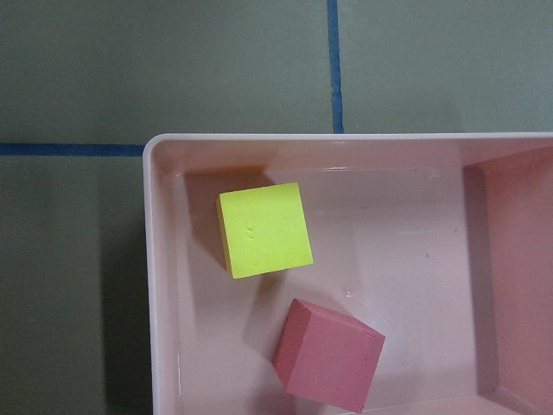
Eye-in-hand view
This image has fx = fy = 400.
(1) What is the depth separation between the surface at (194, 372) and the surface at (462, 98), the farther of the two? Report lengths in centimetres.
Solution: 6.5cm
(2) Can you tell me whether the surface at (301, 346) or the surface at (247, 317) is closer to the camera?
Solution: The surface at (301, 346)
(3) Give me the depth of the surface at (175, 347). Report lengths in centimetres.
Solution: 32.4cm
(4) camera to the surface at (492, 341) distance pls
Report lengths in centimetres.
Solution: 39.5cm
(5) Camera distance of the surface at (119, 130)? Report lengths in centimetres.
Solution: 33.8cm
